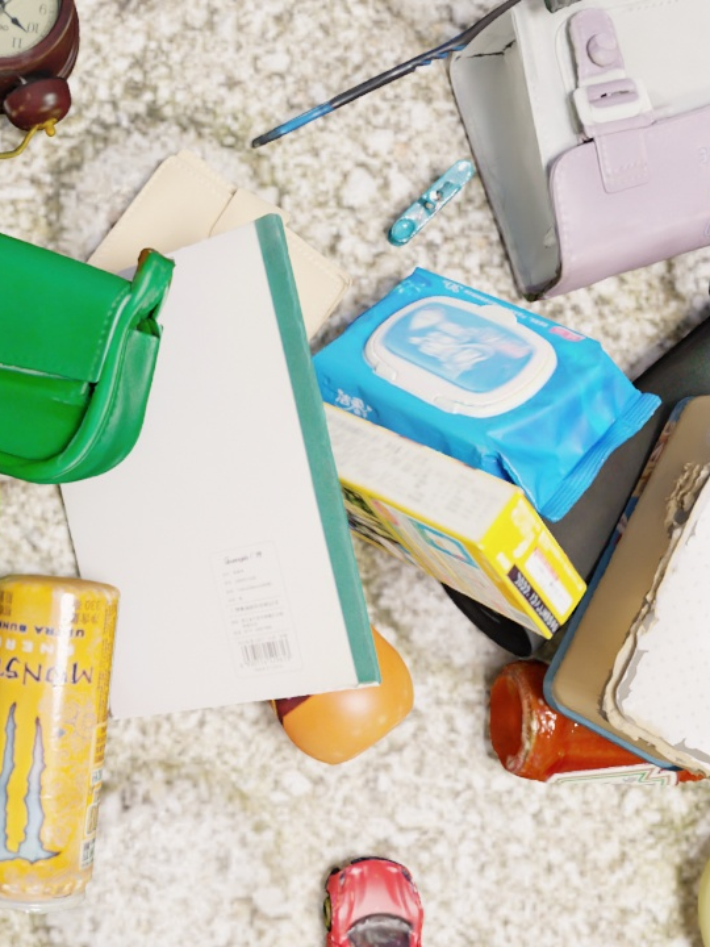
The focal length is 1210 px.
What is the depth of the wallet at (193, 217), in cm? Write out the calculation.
Opposite edges: (131, 200), (325, 323)
Real span ≈ 11.7 cm
Apparent span = √((325 - 131)² + (323 - 200)²) = 230 px
Distance = focal length × real span / apparent span = 1210 × 11.7 / 230 = 61.6 cm
